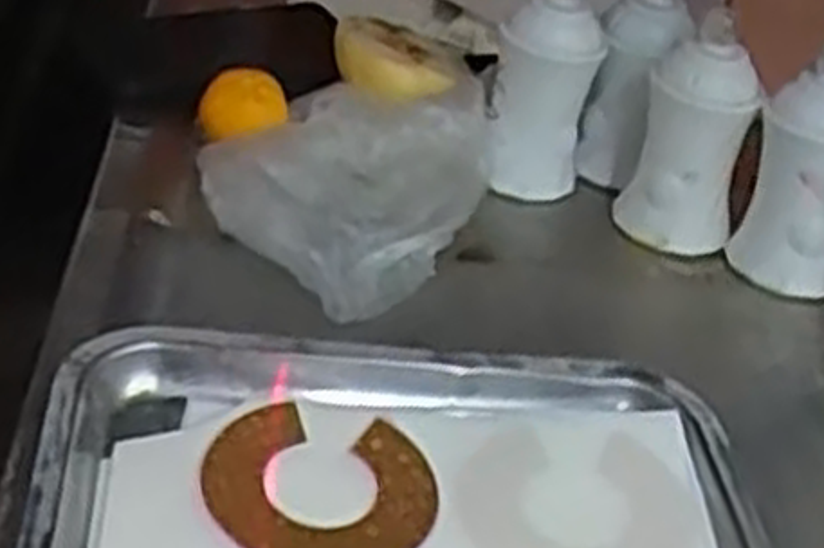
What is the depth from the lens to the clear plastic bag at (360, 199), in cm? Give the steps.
Edges: (200, 191), (486, 191)
Real size across the view ≈ 13.6 cm
Size in pixels = 486 - 200 = 286 px
Focal length ≈ 1370 px
Distance from the camera = focal length × real size / size in pixels = 1370 × 13.6 / 286 = 65.1 cm
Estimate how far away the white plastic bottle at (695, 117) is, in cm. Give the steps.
Edges: (727, 9), (655, 251)
Real size across the view ≈ 12.6 cm
Size in pixels = √((727 - 655)² + (251 - 9)²) = 252 px
Distance from the camera = focal length × real size / size in pixels = 1370 × 12.6 / 252 = 68.5 cm
